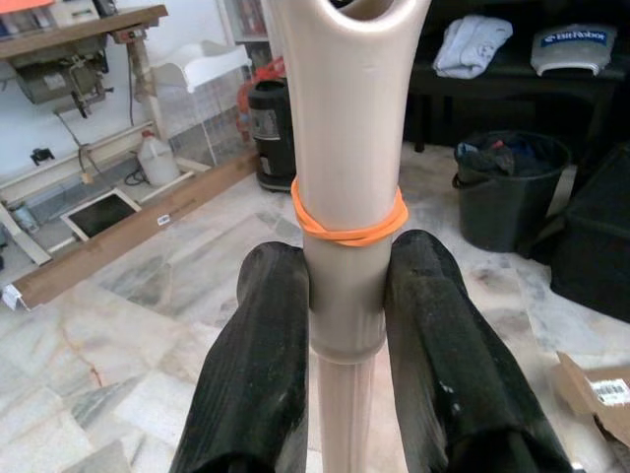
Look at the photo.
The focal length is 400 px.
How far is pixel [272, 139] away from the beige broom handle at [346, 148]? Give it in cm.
143.6
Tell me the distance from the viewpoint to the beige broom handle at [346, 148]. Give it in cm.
7.2
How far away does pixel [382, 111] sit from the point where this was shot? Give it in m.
0.070
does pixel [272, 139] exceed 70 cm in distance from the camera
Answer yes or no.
Yes.
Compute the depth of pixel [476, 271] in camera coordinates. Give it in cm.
109.9
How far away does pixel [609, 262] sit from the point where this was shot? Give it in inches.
33.9
